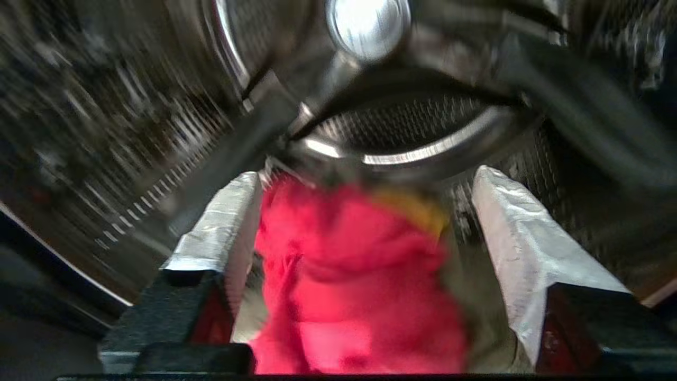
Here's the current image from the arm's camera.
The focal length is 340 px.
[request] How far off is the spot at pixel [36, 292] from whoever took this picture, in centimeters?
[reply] 23.0 centimeters.
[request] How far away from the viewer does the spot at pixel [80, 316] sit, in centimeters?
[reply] 24.4 centimeters.
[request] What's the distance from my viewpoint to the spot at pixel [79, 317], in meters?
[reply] 0.243 meters.
